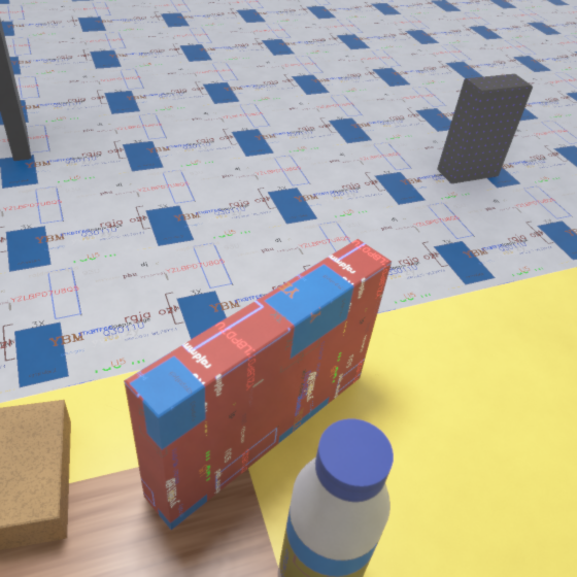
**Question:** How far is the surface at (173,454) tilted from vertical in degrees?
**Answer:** 0 deg

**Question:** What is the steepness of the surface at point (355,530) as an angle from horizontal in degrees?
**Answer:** 71 deg

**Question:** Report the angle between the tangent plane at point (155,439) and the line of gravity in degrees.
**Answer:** 0 deg

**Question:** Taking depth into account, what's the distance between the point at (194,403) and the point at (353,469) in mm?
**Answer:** 83 millimeters

